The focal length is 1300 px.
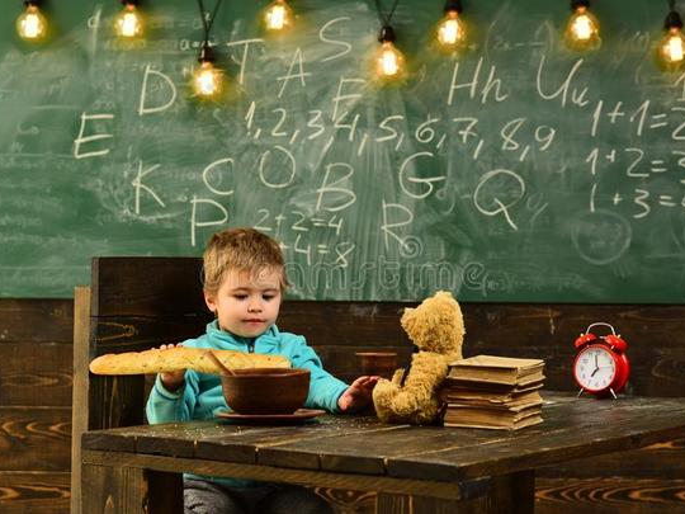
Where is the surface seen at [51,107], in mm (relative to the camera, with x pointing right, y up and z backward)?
(-1140, 586, -5107)

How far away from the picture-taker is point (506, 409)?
97.8 inches

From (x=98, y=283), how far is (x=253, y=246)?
393 mm

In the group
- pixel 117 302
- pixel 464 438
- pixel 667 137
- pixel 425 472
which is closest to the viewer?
pixel 425 472

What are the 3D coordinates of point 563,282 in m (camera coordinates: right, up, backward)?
(0.81, -0.09, -4.74)

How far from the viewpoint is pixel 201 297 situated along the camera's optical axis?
3333 mm

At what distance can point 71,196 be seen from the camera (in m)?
5.08

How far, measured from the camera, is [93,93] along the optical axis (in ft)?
16.7

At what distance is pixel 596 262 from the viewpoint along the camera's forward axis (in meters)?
4.73

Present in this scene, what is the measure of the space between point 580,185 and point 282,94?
3.85 ft

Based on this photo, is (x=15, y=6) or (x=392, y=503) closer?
(x=392, y=503)

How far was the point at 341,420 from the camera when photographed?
269cm

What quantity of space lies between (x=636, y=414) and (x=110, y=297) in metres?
1.21

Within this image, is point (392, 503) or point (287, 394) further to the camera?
point (287, 394)

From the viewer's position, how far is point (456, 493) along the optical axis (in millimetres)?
1957

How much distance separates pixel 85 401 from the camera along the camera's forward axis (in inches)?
147

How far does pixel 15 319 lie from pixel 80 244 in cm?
39

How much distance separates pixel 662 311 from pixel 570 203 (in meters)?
0.51

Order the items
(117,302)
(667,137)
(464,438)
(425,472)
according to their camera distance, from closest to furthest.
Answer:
(425,472) < (464,438) < (117,302) < (667,137)

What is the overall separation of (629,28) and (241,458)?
3026mm

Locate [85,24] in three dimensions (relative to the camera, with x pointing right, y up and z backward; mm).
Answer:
(-1003, 907, -5094)

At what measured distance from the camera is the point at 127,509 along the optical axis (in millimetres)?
2362

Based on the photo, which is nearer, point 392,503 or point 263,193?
point 392,503
